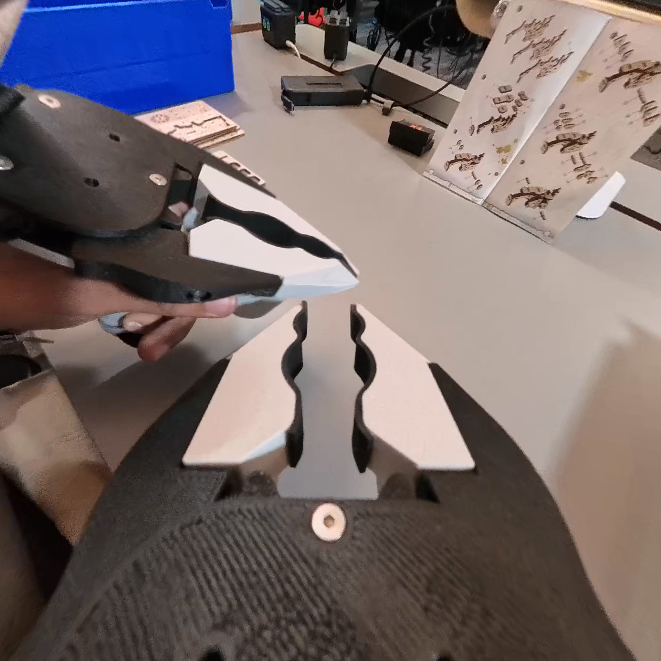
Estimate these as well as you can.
What distance is the blue bin seen at [125, 53] from the camera at? In millimetres, please. Number only.
343
How far does the point at [427, 367] lie from the point of view of this shot? In millimetres, please. Number only.
91
The point at [427, 367] from the blue bin seen at [125, 53], distance? In millimetres, please. Number only.
521
The point at [355, 56] from the point at [575, 206], distance? In millimetres, please. Number only.
591
How far does the point at [393, 421] sit from the point at [553, 70]? In millimetres, please. Number only.
389
Determine the distance from the point at [499, 55] to the point at [582, 542]. In millimetres, please. Number only.
428
At what distance from the camera does the point at [499, 55] appear? In millimetres, please. Number only.
285
I'd like the distance from the camera to the point at [582, 542]. In millimetres, please. Number only.
167
